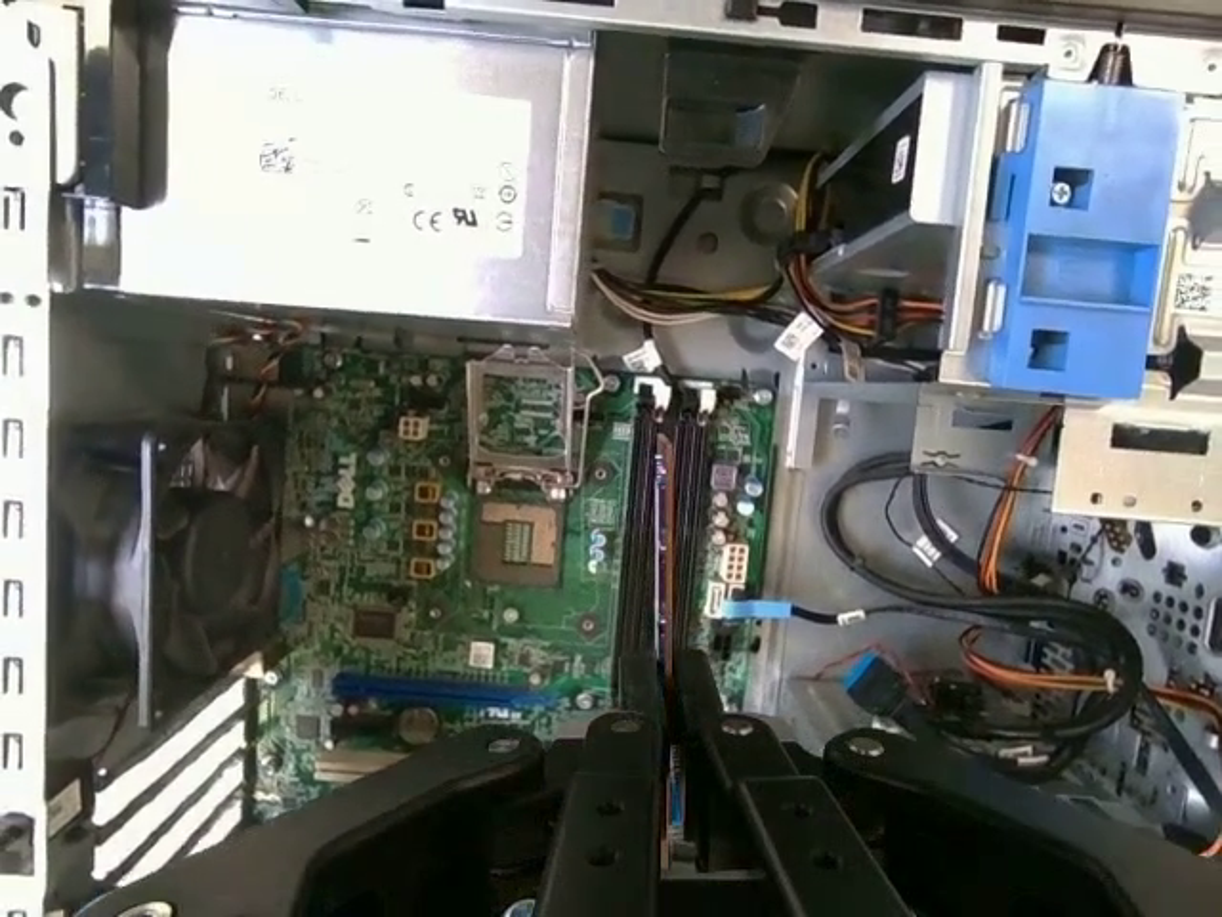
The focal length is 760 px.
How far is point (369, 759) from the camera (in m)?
0.371
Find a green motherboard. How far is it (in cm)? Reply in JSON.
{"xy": [447, 606], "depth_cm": 37.0}
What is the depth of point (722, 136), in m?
0.213
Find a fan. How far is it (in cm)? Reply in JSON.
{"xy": [167, 553], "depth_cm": 23.5}
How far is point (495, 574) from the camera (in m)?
0.367
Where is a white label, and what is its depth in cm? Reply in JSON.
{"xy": [804, 329], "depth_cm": 33.0}
